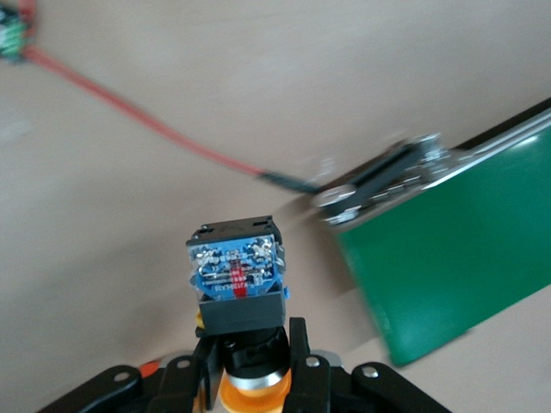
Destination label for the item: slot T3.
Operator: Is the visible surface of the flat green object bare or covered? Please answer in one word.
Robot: Bare
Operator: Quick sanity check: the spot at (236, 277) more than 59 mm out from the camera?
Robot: yes
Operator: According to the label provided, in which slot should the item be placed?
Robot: The item should be placed in slot T3.
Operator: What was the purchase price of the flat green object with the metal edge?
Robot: The price of that object cannot be determined from the photo.
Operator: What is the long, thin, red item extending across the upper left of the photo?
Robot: A red wire or cable.
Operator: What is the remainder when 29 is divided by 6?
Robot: The remainder is 5.
